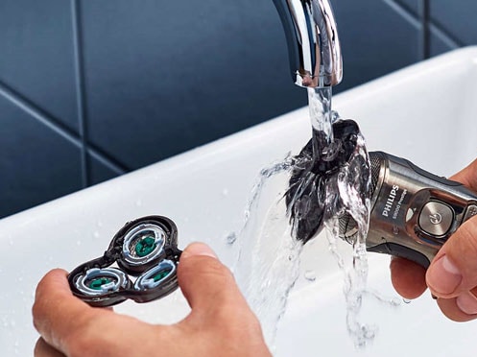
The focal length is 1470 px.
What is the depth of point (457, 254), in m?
0.707
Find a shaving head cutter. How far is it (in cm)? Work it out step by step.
Position in the image: (131, 265)
Opposite edges: (77, 297), (177, 237)
Size in the image = √((177 − 77)² + (297 − 237)²) = 117 px
Real size ≈ 5.1 cm
Distance = focal length × real size / size in the image = 1470 × 5.1 / 117 = 64.1 cm
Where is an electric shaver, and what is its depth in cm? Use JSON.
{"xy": [450, 205], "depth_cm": 71.7}
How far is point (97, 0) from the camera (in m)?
0.851
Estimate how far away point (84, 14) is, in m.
0.852
